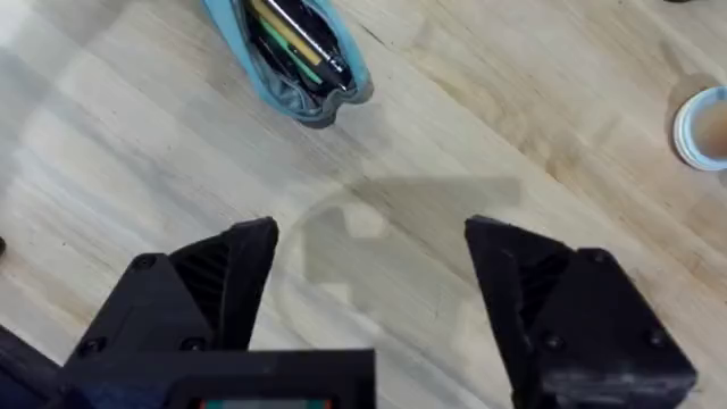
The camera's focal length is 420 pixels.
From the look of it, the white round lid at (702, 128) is 399 millimeters from the camera.
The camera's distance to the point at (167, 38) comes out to 399 millimeters.
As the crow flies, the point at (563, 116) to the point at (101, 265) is 482 millimeters.
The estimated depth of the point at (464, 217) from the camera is 417 millimeters.
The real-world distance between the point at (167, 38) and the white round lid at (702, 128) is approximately 522 millimeters.
